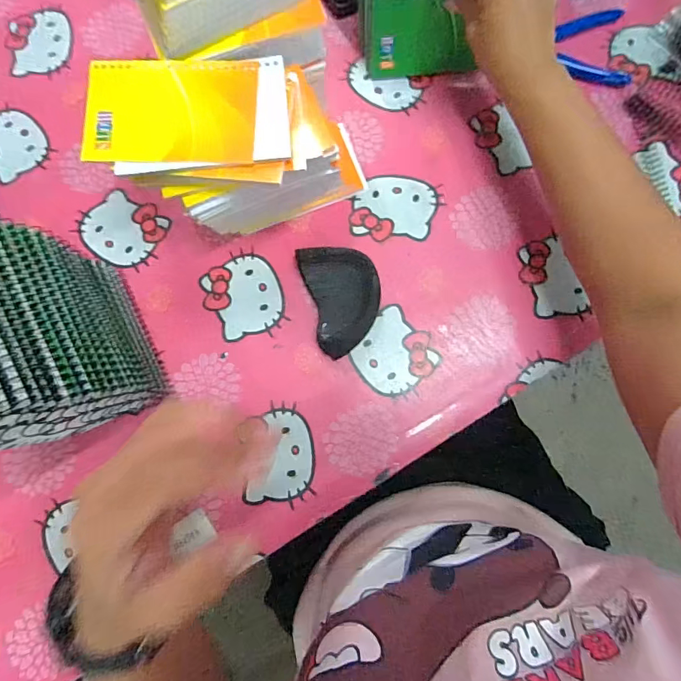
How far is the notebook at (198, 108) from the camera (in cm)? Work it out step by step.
Endpoints: (84, 117), (288, 113)
Real span: about 15.4 cm
Span in pixels = sqrt((288 - 84)^2 + (117 - 113)^2) = 204 px
Focal length: about 430 px
Depth = focal length * real span / span in pixels = 430 * 15.4 / 204 = 32.5 cm
